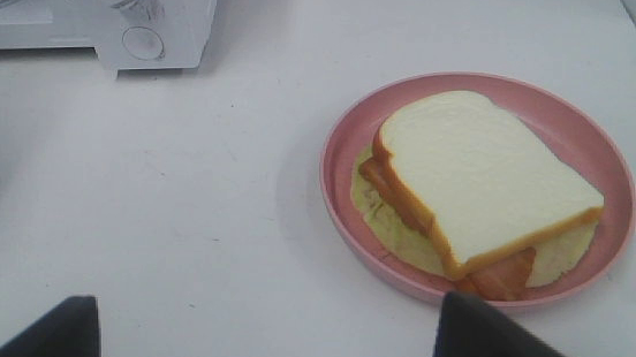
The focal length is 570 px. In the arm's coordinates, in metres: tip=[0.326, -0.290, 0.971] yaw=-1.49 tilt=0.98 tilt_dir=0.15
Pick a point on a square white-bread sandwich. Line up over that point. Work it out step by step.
Square white-bread sandwich: at (481, 180)
Going straight down, the gripper lands: below the image
Gap right in the image ≈ 0.124 m
Gap up in the image ≈ 0.175 m
Image right, in the arm's axes = (cos(yaw), sin(yaw)) = (cos(-1.49), sin(-1.49)) = (0.081, -0.997)
Image up, in the arm's axes = (-sin(yaw), cos(yaw)) = (0.997, 0.081)
Move = gap right · image right + gap up · image up = 0.124 · (0.081, -0.997) + 0.175 · (0.997, 0.081) = (0.185, -0.109) m
Goal = tip + move = (0.326, -0.290) + (0.185, -0.109) = (0.511, -0.399) m
Distance to move = √(0.185² + (-0.109)²) = 0.215 m
Lined up before moving (within 0.02 m)? 0.215 ≥ 0.02, so no
